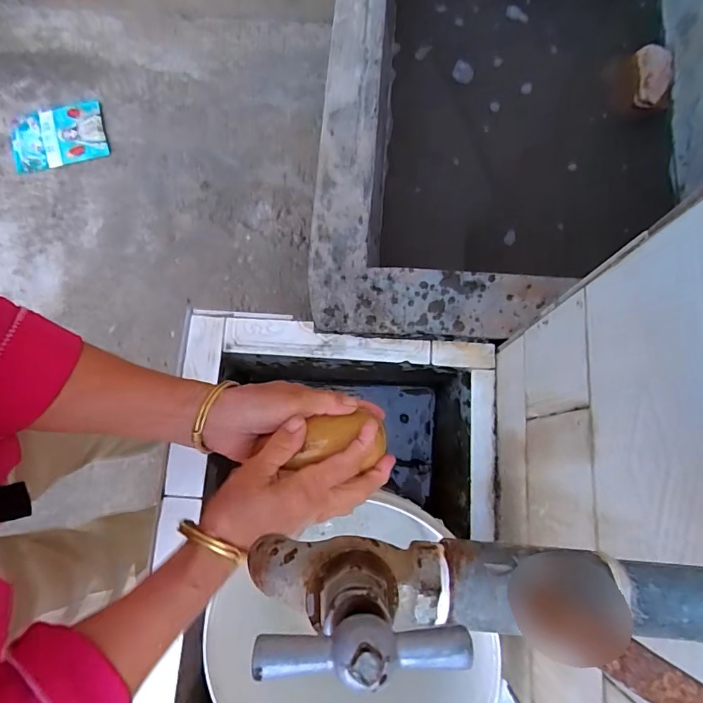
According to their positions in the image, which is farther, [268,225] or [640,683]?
[268,225]

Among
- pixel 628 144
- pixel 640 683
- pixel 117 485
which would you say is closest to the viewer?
pixel 640 683

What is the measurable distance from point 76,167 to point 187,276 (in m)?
0.426

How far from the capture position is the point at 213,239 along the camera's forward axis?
4.001 feet

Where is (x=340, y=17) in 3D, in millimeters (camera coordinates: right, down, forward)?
(-16, -483, 667)

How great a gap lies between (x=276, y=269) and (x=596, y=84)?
0.799 metres

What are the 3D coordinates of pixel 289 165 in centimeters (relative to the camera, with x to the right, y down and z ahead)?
(-17.0, -51.5, 127.4)

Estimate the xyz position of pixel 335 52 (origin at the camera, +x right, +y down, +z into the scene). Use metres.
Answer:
(-0.022, -0.424, 0.654)

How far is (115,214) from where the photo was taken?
4.024 feet

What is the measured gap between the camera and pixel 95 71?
1.313 m

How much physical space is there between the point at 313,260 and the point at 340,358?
0.133 metres

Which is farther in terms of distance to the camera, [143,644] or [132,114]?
[132,114]

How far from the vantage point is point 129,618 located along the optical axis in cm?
29.0

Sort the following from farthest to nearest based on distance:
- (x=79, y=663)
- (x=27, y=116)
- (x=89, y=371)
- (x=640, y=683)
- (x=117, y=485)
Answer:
(x=27, y=116)
(x=117, y=485)
(x=89, y=371)
(x=79, y=663)
(x=640, y=683)

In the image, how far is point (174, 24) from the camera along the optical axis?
1318 mm

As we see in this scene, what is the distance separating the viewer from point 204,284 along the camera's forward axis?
4.083 feet

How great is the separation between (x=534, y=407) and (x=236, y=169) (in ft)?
3.687

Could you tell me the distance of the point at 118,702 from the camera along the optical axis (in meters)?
0.264

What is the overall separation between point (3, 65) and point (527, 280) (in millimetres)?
1542

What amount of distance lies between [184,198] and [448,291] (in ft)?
2.987

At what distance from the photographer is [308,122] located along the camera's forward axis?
4.201 ft

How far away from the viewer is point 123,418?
1.080ft

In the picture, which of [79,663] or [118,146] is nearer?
[79,663]
